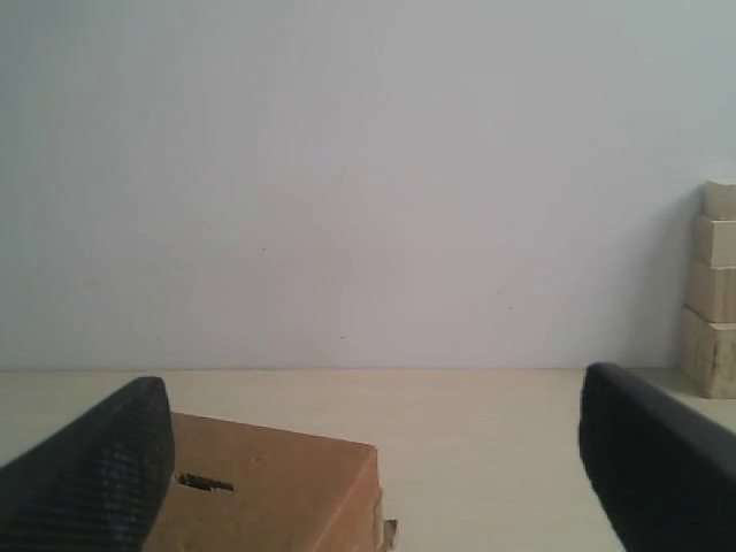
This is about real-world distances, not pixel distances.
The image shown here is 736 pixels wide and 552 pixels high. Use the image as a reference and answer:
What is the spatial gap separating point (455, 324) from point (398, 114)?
261 millimetres

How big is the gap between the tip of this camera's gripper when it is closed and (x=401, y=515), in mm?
386

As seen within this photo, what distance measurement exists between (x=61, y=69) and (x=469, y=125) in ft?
1.577

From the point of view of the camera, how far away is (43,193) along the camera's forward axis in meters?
0.717

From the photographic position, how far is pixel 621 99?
607 mm

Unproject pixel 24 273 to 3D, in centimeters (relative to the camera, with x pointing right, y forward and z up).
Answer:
(-44.6, 74.9, -2.5)

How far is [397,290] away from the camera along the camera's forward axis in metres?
0.693

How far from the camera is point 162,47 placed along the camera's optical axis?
652 mm

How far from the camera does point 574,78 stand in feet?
1.994

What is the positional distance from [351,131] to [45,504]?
599mm

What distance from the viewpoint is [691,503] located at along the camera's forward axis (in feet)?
0.272

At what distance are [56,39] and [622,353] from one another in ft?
2.490

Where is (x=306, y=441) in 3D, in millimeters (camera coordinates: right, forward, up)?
(-40, 387, -127)

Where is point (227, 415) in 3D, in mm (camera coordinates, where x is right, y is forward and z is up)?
(-154, 633, -180)

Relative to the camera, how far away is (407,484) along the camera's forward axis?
0.498m

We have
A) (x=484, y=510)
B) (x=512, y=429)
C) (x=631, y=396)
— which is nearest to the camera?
(x=631, y=396)

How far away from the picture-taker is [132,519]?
0.102m

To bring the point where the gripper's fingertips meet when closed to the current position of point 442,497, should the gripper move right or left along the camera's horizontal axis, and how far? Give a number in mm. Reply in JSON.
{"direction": "right", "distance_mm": 63}

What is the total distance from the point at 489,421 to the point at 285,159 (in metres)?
0.369

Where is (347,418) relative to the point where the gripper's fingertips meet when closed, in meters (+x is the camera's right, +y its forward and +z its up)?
(-0.021, 0.493, -0.144)

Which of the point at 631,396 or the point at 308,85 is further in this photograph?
the point at 308,85

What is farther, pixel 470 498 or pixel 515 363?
pixel 515 363

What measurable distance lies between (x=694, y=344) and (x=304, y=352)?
45.5cm

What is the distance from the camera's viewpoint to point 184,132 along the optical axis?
2.212 feet

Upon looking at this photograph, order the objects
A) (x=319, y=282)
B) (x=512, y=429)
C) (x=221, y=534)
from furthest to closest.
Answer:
(x=319, y=282) → (x=512, y=429) → (x=221, y=534)

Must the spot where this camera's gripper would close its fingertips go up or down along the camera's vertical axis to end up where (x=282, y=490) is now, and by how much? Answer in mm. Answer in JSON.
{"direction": "down", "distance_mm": 107}

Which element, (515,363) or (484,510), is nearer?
(484,510)
